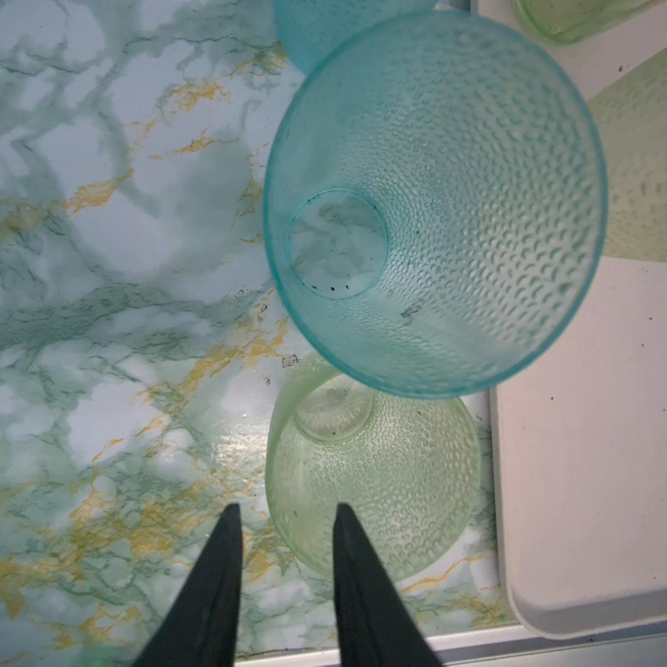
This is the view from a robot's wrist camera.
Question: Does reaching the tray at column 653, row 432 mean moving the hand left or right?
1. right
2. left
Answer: 1

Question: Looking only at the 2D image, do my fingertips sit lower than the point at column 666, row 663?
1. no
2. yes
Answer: 1

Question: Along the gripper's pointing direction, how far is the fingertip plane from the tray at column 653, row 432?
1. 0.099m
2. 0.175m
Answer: 1

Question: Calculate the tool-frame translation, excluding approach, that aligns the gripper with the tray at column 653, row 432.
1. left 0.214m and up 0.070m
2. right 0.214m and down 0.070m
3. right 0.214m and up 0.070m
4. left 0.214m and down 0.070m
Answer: 2

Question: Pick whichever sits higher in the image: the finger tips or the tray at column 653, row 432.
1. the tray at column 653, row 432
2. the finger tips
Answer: 1

